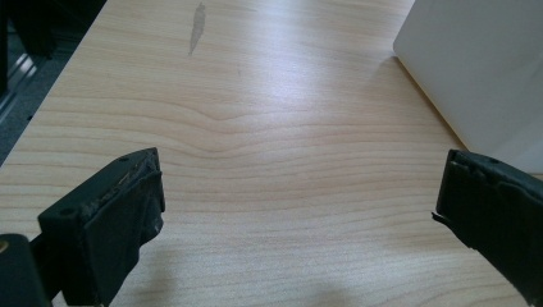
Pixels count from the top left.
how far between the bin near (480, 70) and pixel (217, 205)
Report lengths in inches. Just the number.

7

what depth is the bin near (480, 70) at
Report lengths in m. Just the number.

0.18

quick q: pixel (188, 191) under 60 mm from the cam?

nope

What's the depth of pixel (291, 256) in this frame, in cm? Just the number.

12

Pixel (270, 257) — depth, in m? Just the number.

0.12

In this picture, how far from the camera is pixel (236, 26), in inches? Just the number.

10

